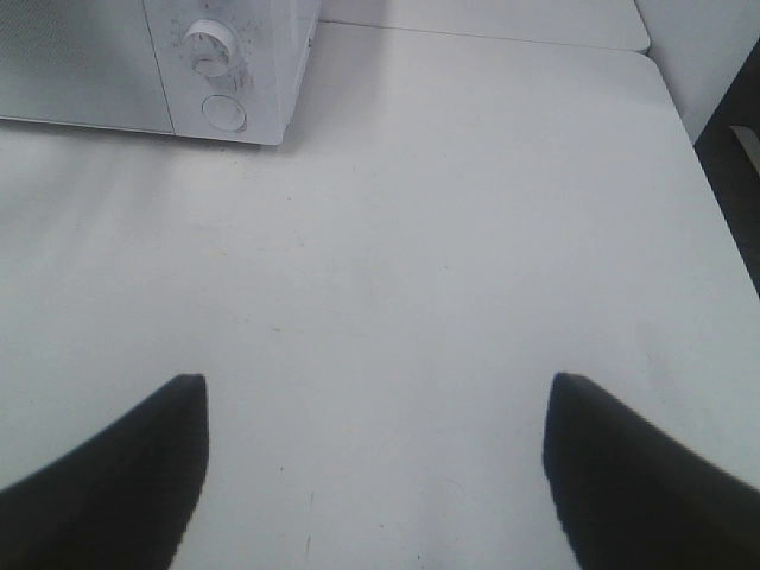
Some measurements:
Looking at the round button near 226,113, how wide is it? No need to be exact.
Roughly 3 cm.
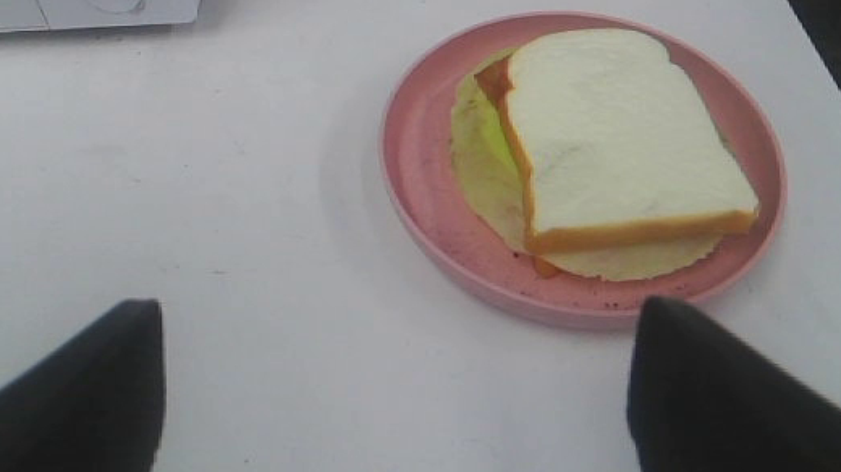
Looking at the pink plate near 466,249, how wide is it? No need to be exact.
Roughly 21 cm.
